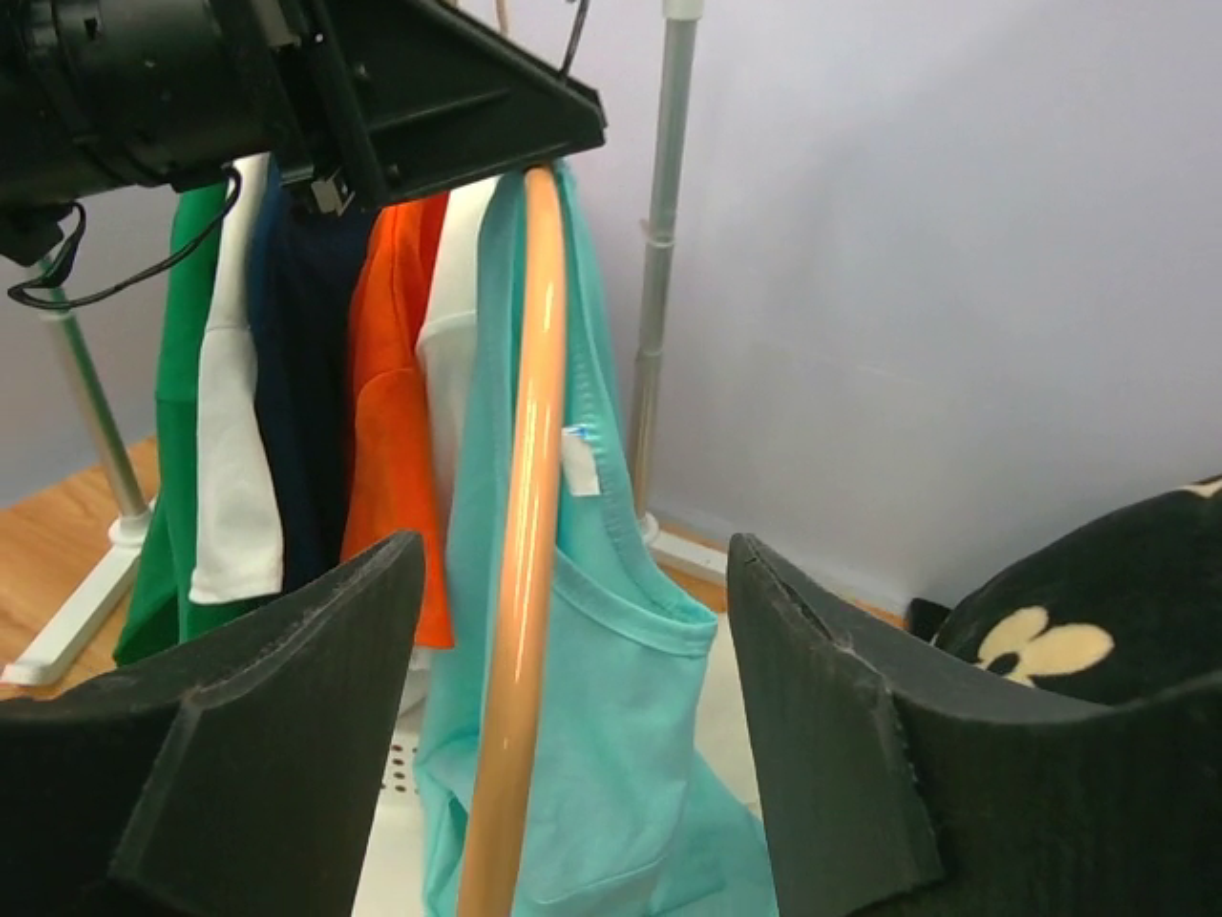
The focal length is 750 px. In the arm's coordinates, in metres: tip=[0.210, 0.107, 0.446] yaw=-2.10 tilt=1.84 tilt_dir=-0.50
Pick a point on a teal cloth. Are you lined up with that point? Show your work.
Teal cloth: pixel (634, 830)
Where the gripper would land if lowered vertically: (567, 616)
Offset right in the image ≈ 0.045 m
Offset up in the image ≈ 0.085 m, after correcting for the viewing angle (in raw pixels, the point is below the landing spot)
Image right, in the arm's axes = (cos(yaw), sin(yaw)) = (cos(-2.10), sin(-2.10)) = (-0.505, -0.863)
Image up, in the arm's axes = (-sin(yaw), cos(yaw)) = (0.863, -0.505)
Move = offset right × image right + offset up × image up = 0.045 × (-0.505, -0.863) + 0.085 × (0.863, -0.505) = (0.051, -0.082) m
Target = tip + move = (0.210, 0.107) + (0.051, -0.082) = (0.261, 0.025) m
Length of the move = √(0.051² + (-0.082)²) = 0.097 m
Lined up (within 0.02 m)? 0.097 ≥ 0.02, so no
